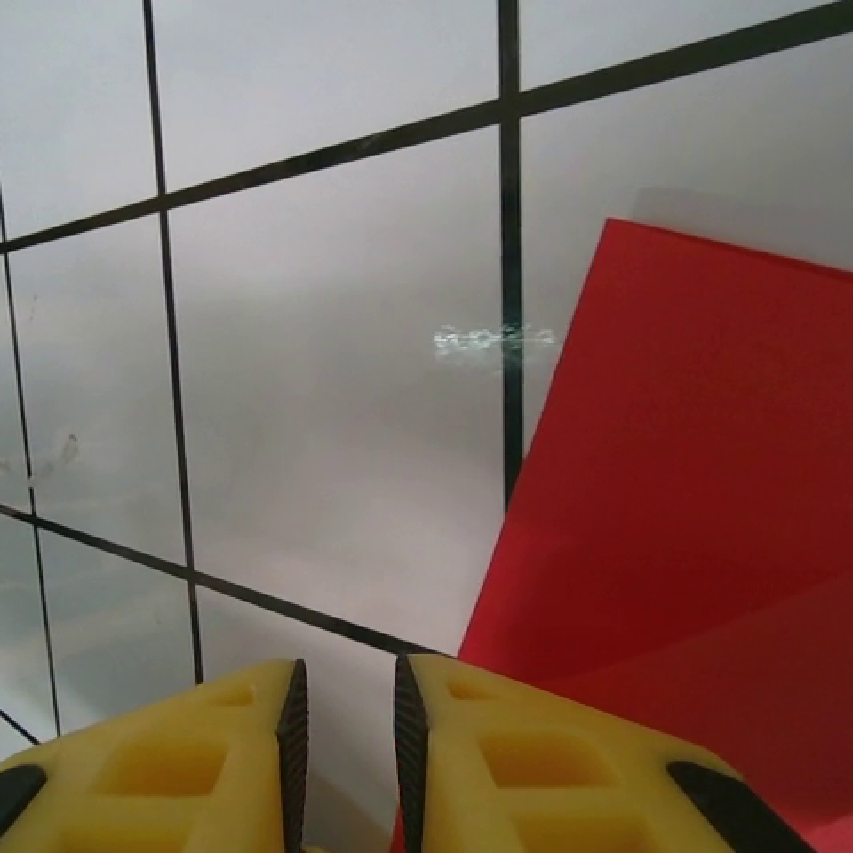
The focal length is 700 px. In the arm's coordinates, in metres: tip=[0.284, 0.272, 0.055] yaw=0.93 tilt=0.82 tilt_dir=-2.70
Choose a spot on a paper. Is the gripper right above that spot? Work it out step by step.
Paper: pixel (711, 535)
Where the gripper would land: (518, 605)
Offset right in the image ≈ 0.030 m
Offset up in the image ≈ 0.018 m
Image right, in the arm's axes = (cos(yaw), sin(yaw)) = (cos(0.93), sin(0.93)) = (0.598, 0.802)
Image up, in the arm's axes = (-sin(yaw), cos(yaw)) = (-0.802, 0.598)
Move = offset right × image right + offset up × image up = 0.030 × (0.598, 0.802) + 0.018 × (-0.802, 0.598) = (0.004, 0.035) m
New position = tip + move = (0.284, 0.272) + (0.004, 0.035) = (0.288, 0.307) m
Length of the move = √(0.004² + 0.035²) = 0.035 m
Lined up (within 0.02 m)? 0.035 ≥ 0.02, so no
